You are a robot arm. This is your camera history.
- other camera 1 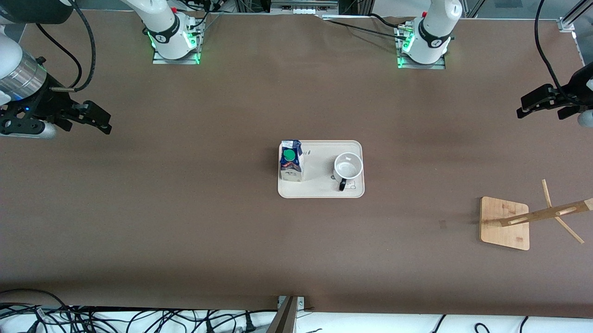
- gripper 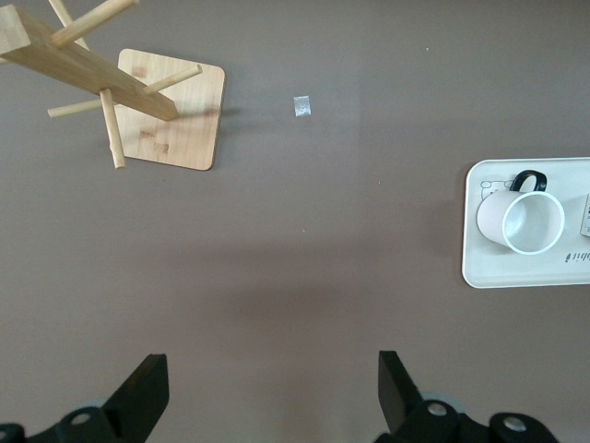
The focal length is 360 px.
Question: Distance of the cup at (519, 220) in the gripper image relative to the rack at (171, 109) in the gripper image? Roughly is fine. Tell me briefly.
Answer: They're about 593mm apart.

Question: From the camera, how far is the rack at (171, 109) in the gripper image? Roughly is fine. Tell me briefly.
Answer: About 517mm.

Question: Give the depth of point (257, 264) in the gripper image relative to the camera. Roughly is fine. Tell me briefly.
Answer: Roughly 600mm.

